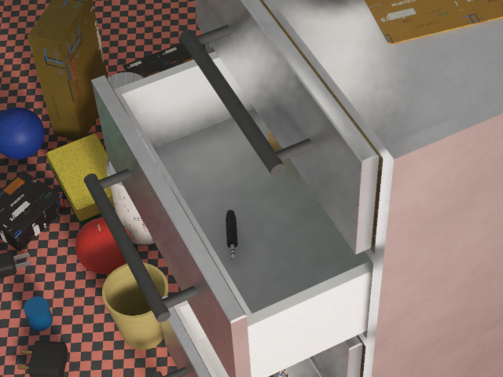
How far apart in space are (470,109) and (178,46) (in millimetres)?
893

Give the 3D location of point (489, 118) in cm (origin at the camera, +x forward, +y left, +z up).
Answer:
(66.1, -14.4, 4.2)

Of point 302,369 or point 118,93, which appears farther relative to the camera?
point 302,369

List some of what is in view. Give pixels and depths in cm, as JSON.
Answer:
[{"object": "cup", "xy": [134, 303], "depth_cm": 124.2}, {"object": "ball", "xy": [20, 133], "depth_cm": 136.3}]

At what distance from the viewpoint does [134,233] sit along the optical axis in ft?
4.260

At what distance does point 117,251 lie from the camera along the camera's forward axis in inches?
49.53

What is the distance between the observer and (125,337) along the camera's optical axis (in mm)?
1214

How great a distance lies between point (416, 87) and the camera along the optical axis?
0.680 metres

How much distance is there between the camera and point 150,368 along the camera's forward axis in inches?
47.84

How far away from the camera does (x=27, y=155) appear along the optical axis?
4.545 feet

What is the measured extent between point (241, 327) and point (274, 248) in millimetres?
152

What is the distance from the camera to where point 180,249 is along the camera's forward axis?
31.24 inches

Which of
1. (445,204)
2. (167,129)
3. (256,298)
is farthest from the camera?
(167,129)

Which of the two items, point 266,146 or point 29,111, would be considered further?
point 29,111

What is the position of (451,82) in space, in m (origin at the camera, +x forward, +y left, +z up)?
(0.681, -0.125, 0.066)

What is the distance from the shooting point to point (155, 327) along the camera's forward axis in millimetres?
1194

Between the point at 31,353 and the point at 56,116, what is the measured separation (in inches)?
13.34

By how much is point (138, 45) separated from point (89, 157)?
0.238 meters
